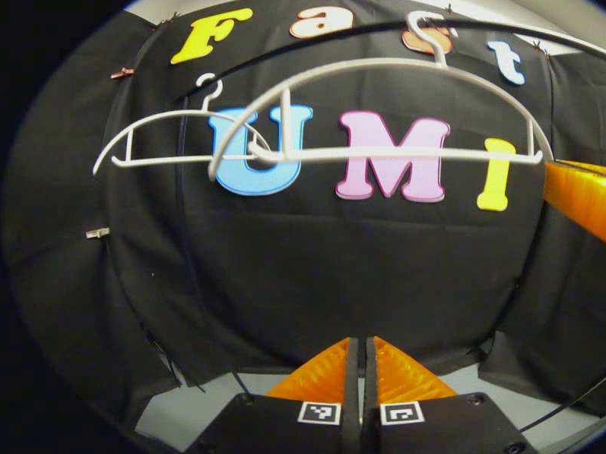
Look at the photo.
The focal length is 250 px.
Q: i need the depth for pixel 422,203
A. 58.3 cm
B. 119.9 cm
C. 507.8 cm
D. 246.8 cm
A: A.
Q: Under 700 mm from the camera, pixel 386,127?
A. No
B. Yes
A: B.
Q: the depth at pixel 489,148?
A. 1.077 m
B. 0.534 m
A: B.
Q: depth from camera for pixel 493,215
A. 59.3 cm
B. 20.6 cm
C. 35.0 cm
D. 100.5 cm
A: A.
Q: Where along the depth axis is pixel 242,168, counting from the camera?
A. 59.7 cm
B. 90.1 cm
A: A.
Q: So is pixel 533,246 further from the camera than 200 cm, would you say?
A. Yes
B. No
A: B.
